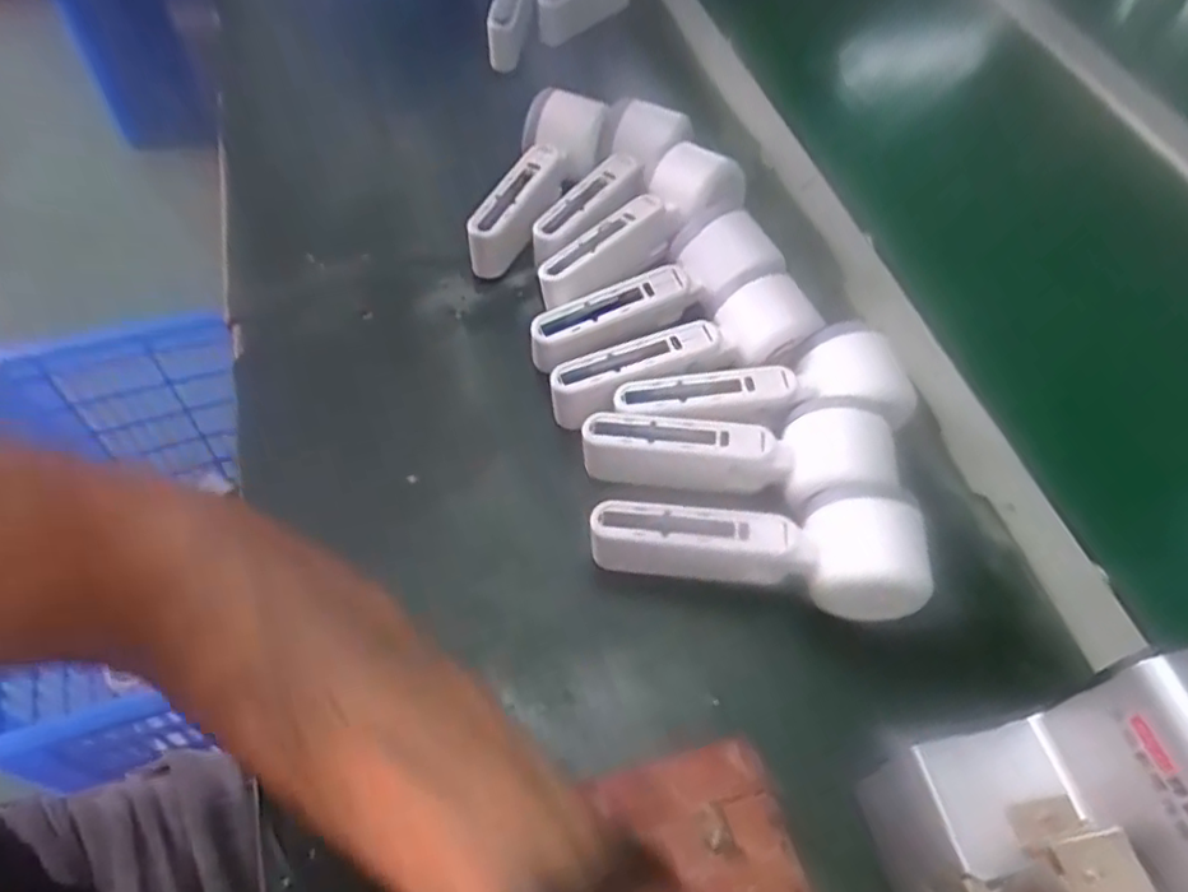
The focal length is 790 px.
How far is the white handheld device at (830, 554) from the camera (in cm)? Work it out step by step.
Opposite edges: (594, 560), (930, 560)
True size ≈ 17.1 cm
Size in the image = 930 − 594 = 336 px
Depth = focal length × true size ÷ size in the image = 790 × 17.1 ÷ 336 = 40.2 cm
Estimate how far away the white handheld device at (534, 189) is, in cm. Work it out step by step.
Opposite edges: (583, 95), (483, 279)
True size ≈ 13.9 cm
Size in the image = √((583 − 483)² + (279 − 95)²) = 209 px
Depth = focal length × true size ÷ size in the image = 790 × 13.9 ÷ 209 = 52.5 cm
